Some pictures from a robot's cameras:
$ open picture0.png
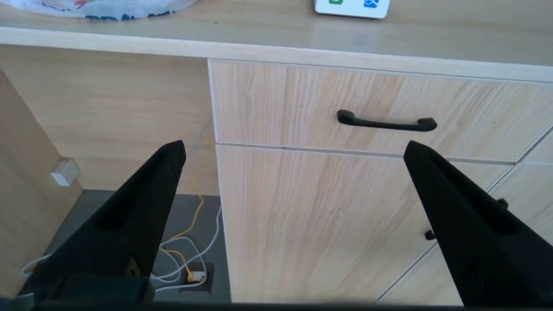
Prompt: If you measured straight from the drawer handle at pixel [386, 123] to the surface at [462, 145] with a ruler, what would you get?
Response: It's about 11.9 cm.

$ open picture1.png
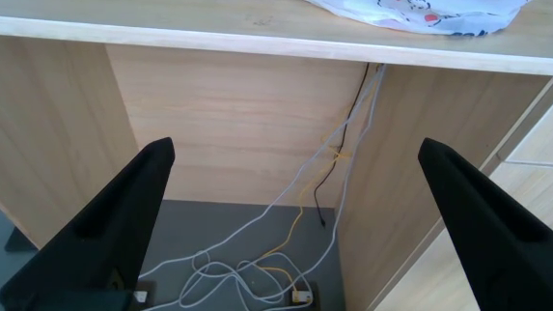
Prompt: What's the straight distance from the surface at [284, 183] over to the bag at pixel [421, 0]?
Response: The distance is about 96.8 cm.

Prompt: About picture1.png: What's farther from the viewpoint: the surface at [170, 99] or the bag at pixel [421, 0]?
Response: It would be the surface at [170, 99].

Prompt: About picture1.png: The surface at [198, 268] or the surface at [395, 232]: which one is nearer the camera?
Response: Looks like the surface at [395, 232].

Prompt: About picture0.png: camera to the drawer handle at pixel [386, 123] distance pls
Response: Depth: 36.2 cm.

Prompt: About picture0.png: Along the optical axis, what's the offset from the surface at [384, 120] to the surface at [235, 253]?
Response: The surface at [235, 253] is 28.9 cm farther back.

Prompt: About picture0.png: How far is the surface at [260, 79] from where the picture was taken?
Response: The depth is 32.0 cm.

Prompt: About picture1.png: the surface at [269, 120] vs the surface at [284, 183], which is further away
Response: I'd go with the surface at [284, 183].

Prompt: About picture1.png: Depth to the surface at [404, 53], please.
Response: I'd estimate 30.9 cm.

